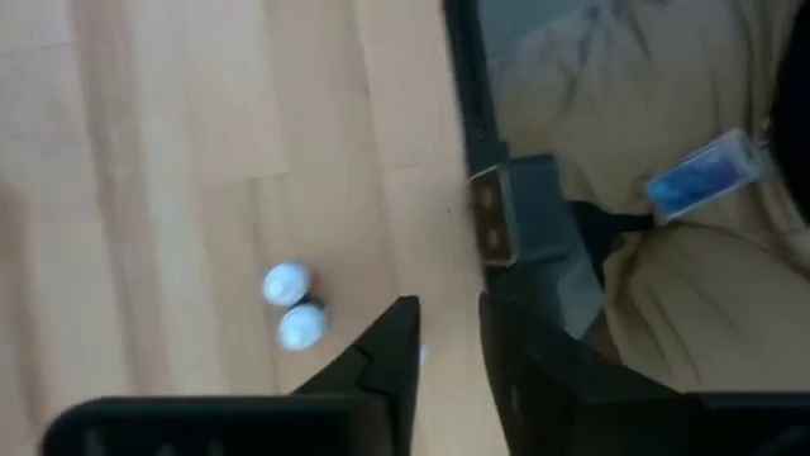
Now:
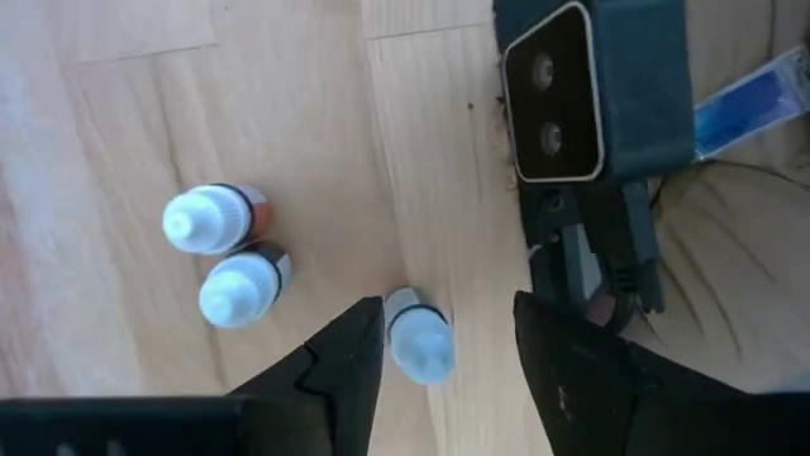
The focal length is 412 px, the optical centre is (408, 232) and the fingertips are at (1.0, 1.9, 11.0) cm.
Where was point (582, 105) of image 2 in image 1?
[502, 224]
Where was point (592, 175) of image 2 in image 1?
[510, 262]
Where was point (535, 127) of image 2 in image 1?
[485, 230]
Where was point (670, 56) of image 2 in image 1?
[551, 197]
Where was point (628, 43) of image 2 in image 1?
[526, 191]
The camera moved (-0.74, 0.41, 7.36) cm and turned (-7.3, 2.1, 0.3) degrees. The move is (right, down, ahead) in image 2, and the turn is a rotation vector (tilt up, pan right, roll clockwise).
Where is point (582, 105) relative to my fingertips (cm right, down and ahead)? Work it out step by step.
In image 1: (502, 224)
Lens distortion: small
With the camera's turn undone = (502, 224) rotated by (7.3, -2.1, -0.3) degrees = (487, 171)
Disparity in x = 487 - 582 = -95 px
Pixels from centre = 487 - 408 = 79 px
Depth = (focal length * move right - pixels from centre * move ahead) / disparity = (412 * (-0.74) - 79 * 7.36) / (-95) = (-304.88 - 581.44) / (-95) = -886.32 / (-95) = 9.3 cm
Right of the camera = (x - centre x) * depth / focal length = (582 - 408) * 9.3 / 412 = 3.9 cm
Down from the camera = (y - centre y) * depth / focal length = (105 - 232) * 9.3 / 412 = -2.9 cm
Offset = (right, down, depth) - fingertips = (3.9, -2.9, 9.3) - (1.0, 1.9, 11.0) = (2.9, -4.8, -1.7) cm
Between the fingers? no
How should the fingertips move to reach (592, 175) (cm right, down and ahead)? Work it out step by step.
In image 1: (510, 262)
Lens distortion: small
With the camera's turn undone = (510, 262) rotated by (7.3, -2.1, -0.3) degrees = (494, 209)
Disparity in x = 494 - 592 = -98 px
Pixels from centre = 494 - 408 = 86 px
Depth = (focal length * move right - pixels from centre * move ahead) / disparity = (412 * (-0.74) - 86 * 7.36) / (-98) = (-304.88 - 632.96) / (-98) = -937.84 / (-98) = 9.6 cm
Right of the camera = (x - centre x) * depth / focal length = (592 - 408) * 9.6 / 412 = 4.3 cm
Down from the camera = (y - centre y) * depth / focal length = (175 - 232) * 9.6 / 412 = -1.3 cm
Offset = (right, down, depth) - fingertips = (4.3, -1.3, 9.6) - (1.0, 1.9, 11.0) = (3.3, -3.2, -1.4) cm
Between the fingers? no
